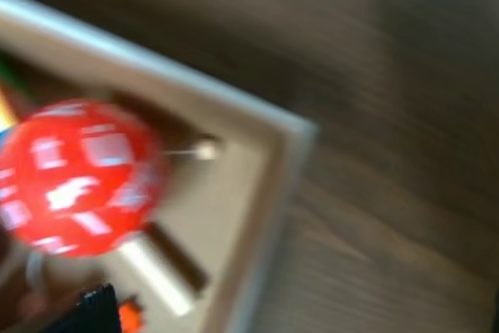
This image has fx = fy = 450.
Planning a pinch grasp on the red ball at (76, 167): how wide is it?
Approx. 58 mm
